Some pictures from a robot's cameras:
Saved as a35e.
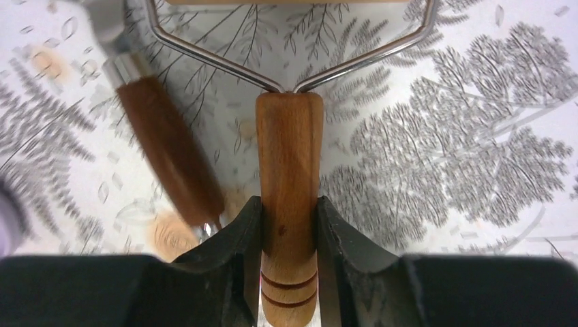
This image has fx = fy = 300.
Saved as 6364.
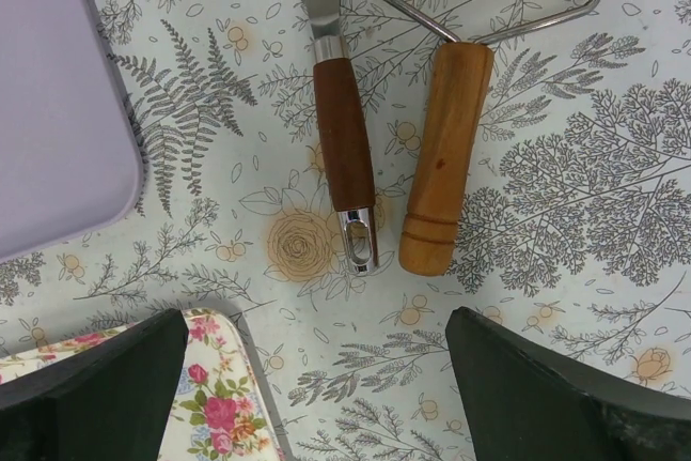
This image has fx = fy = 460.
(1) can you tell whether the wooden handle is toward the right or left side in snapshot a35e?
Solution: Left
